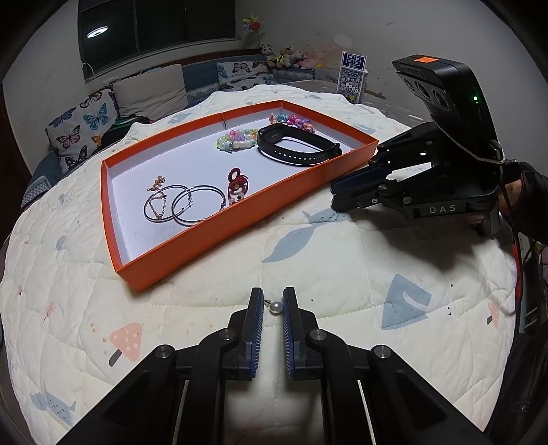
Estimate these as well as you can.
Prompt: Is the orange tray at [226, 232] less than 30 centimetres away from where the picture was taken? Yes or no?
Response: Yes

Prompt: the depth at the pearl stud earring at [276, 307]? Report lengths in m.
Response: 0.123 metres

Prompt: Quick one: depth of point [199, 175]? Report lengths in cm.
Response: 20.5 centimetres

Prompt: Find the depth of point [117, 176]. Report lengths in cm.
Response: 20.7 centimetres

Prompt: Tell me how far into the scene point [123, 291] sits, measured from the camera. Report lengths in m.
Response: 0.123 metres

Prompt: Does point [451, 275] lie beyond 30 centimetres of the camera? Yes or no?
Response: No

